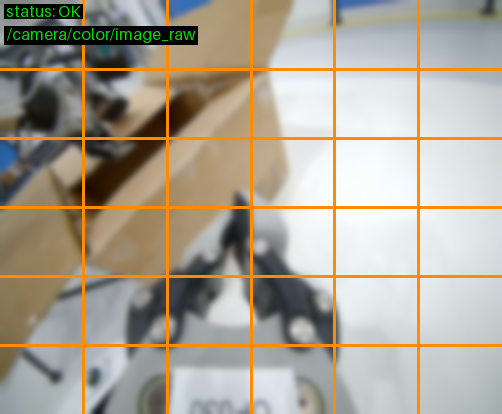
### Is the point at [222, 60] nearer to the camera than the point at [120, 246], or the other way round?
The point at [120, 246]

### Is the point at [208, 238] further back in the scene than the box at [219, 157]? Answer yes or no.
No

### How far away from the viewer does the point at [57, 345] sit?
99.2 cm

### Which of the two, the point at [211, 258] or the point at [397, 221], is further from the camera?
The point at [397, 221]

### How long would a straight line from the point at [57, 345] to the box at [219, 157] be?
154.3 cm

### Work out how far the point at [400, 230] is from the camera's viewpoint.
20.6 cm

